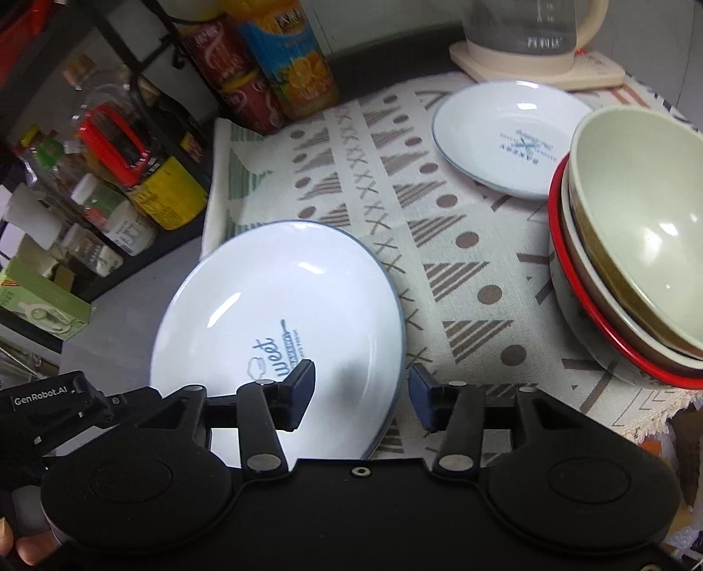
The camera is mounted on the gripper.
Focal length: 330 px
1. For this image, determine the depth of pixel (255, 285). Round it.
That's 25 cm.
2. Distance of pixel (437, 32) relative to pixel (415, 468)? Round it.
51 cm
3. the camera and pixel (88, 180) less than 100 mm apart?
no
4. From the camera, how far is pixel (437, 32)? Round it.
About 35 cm from the camera.
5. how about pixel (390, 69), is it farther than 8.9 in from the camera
yes
